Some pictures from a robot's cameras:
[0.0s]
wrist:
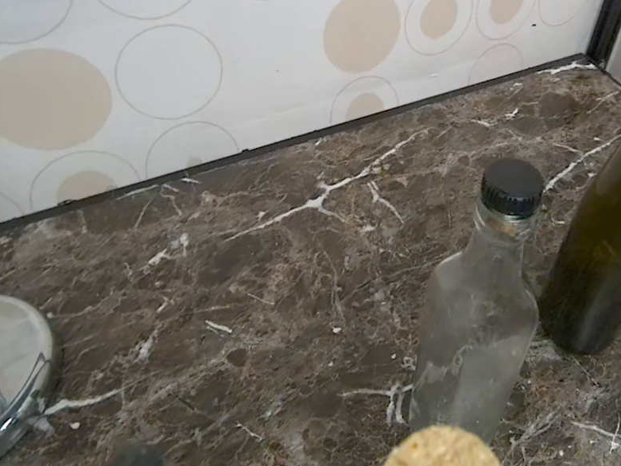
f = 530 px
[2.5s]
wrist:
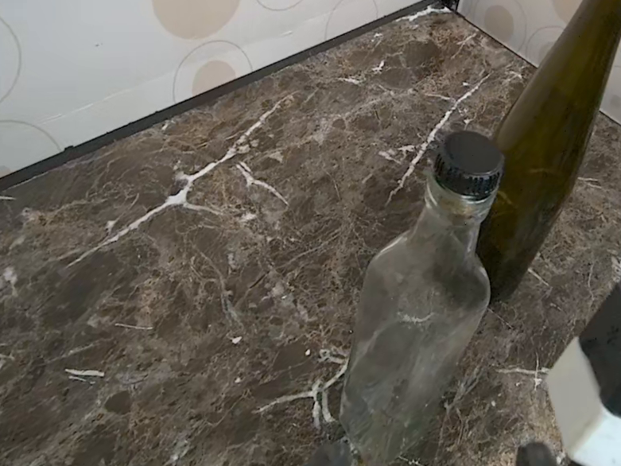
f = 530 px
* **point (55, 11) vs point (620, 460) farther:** point (55, 11)
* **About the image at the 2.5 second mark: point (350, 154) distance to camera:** 580 mm
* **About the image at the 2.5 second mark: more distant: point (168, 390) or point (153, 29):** point (153, 29)
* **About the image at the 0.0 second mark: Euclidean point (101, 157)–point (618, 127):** 636 mm
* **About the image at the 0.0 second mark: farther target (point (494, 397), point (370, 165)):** point (370, 165)
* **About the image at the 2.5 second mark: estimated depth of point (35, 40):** 514 mm
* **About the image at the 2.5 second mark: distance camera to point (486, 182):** 203 mm
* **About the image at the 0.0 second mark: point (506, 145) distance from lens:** 637 mm
